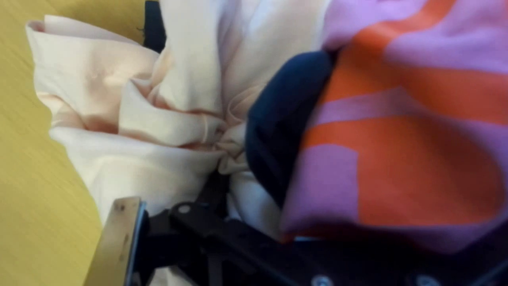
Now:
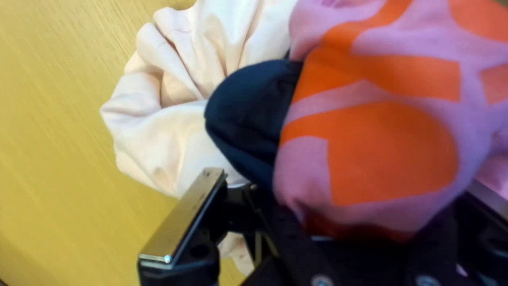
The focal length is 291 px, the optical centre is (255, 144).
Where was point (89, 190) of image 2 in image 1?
out of view
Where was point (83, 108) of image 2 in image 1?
out of view
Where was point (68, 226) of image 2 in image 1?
out of view
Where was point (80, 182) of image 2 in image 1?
out of view
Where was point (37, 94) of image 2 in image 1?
out of view
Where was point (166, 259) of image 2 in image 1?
out of view
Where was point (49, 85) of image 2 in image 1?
out of view
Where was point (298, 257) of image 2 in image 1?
on the gripper
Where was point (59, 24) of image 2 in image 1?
out of view
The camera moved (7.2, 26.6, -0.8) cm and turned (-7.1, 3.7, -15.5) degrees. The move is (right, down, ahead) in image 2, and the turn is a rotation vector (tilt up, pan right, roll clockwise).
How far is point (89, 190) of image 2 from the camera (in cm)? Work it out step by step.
Same point in image 1: out of view, so can't triangulate
Depth by eye ≈ 34.2 cm
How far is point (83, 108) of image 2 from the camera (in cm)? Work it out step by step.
Same point in image 1: out of view, so can't triangulate
Depth by eye ≈ 30.5 cm
